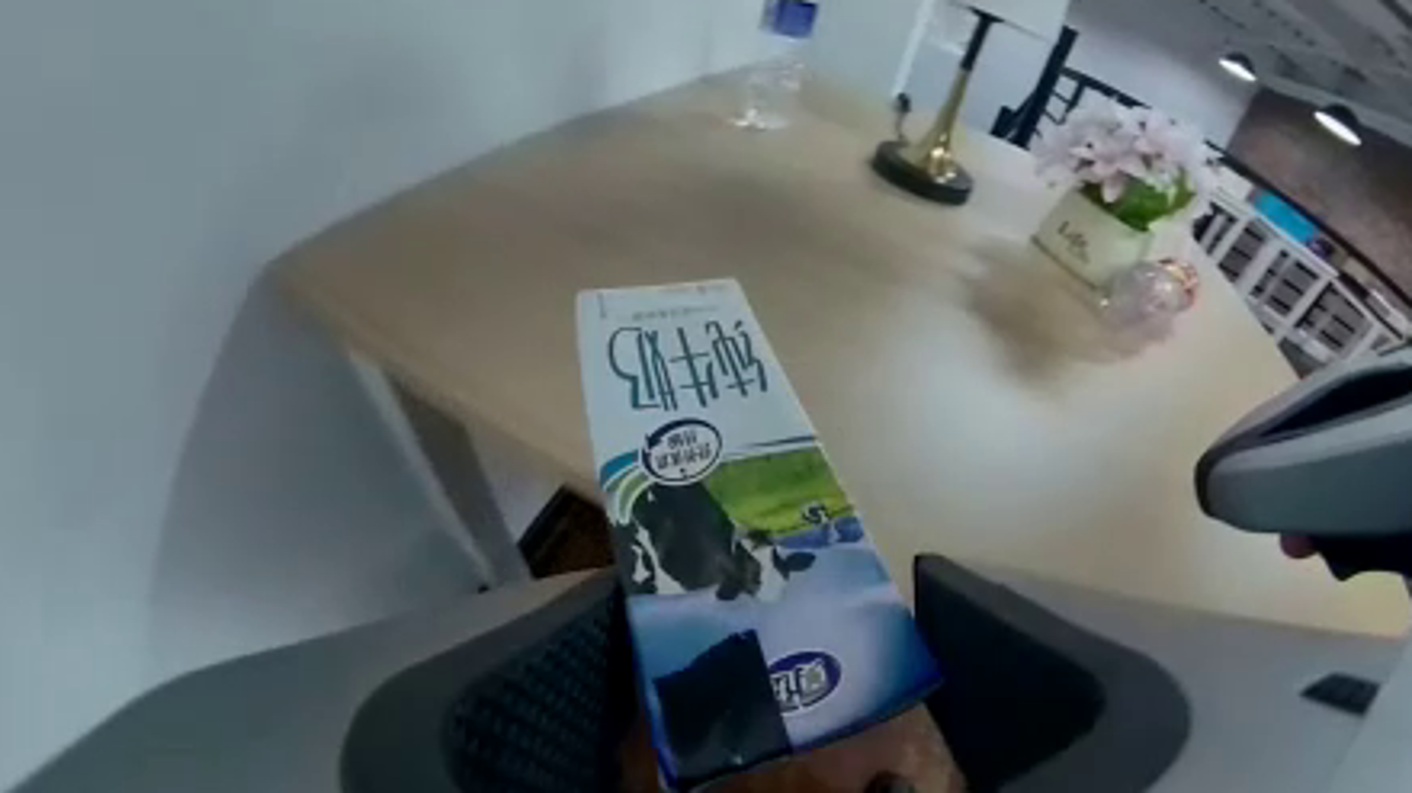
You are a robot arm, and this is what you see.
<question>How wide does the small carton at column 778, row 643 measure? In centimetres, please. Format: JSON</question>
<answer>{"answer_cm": 4.4}</answer>
